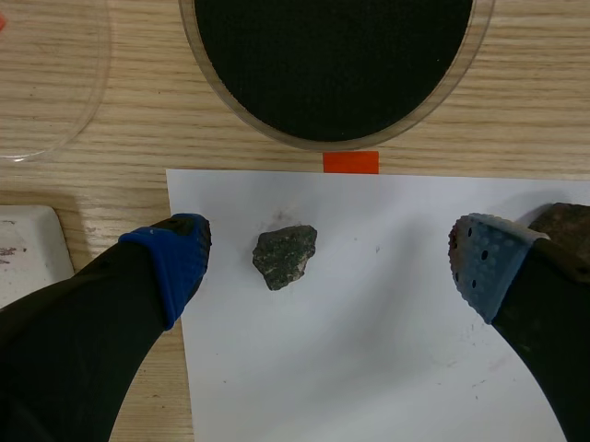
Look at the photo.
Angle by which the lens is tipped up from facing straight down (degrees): 21
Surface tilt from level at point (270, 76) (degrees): 2
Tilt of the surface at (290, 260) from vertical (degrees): 73
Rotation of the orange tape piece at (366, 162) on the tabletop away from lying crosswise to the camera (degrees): 0
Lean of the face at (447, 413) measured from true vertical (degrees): 89
